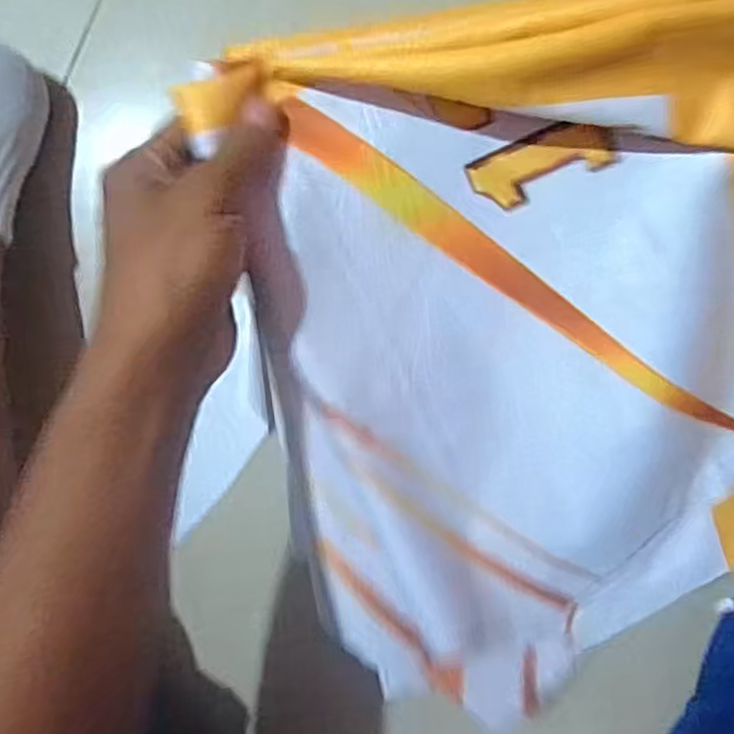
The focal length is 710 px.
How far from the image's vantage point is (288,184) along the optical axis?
33.6 cm

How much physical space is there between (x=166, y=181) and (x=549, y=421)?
0.749 ft

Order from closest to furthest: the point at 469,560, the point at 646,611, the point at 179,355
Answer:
the point at 179,355 → the point at 469,560 → the point at 646,611

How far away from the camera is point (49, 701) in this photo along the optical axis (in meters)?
0.269

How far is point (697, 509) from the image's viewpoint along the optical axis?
43.2cm

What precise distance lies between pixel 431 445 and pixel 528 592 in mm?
123

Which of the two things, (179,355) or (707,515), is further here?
(707,515)

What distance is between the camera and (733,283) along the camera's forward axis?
35.6 cm

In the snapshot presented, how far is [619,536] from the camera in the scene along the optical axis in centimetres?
42.6

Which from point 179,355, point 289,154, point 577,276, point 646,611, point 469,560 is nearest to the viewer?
point 179,355

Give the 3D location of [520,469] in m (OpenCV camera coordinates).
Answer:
(0.092, 0.057, 0.395)

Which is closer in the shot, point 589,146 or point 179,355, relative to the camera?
point 179,355

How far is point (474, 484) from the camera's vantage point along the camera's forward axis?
393mm

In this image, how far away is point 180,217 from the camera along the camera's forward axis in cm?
29.8

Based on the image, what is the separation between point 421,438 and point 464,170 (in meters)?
0.142

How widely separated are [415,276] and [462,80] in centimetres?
9.8

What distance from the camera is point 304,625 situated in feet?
1.570

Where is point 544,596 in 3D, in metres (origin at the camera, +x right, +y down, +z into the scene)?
(0.114, 0.140, 0.432)

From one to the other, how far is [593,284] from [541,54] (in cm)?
12.4

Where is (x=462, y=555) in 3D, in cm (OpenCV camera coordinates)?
(5.9, 10.6, 40.4)

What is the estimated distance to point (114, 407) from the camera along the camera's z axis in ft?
0.940

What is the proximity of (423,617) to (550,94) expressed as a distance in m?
0.286

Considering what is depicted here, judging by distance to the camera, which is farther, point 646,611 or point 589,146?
point 646,611
